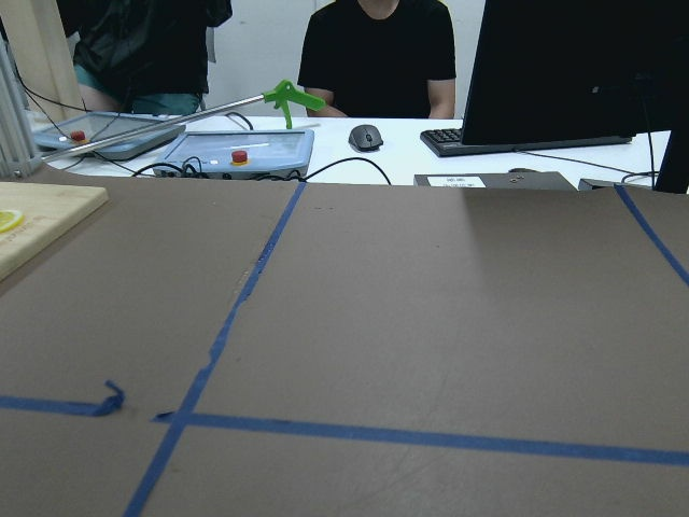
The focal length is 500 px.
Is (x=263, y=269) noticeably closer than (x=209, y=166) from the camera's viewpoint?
Yes

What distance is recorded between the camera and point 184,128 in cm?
117.8

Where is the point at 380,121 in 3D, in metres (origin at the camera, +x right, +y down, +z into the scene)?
(0.089, -0.348, 1.276)

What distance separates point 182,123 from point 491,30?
28.40 inches

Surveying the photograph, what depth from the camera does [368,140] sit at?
1.079 meters

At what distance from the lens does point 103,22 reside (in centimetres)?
150.0

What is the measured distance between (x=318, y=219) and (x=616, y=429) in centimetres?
36.2

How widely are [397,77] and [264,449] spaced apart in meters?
1.419

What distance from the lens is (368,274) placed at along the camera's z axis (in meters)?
0.473

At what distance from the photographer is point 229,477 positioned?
290 millimetres

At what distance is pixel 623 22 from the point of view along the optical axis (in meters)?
0.618

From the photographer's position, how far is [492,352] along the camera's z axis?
0.378 m

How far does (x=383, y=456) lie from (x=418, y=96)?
4.684 ft

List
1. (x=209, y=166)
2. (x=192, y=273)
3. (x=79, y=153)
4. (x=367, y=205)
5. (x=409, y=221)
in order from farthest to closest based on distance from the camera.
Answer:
(x=79, y=153) > (x=209, y=166) > (x=367, y=205) > (x=409, y=221) > (x=192, y=273)

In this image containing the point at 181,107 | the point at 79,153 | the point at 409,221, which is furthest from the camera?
the point at 181,107

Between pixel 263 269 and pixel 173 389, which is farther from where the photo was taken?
pixel 263 269

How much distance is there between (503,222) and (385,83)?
3.626ft

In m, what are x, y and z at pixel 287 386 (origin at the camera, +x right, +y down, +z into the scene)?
(-0.041, 0.091, 0.351)

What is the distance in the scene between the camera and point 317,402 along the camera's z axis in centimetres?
33.8

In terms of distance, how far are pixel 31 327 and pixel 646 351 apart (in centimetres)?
48.8

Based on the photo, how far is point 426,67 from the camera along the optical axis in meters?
1.526

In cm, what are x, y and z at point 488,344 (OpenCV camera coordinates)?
(11.1, 6.8, 38.7)

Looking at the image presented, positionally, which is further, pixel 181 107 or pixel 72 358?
pixel 181 107
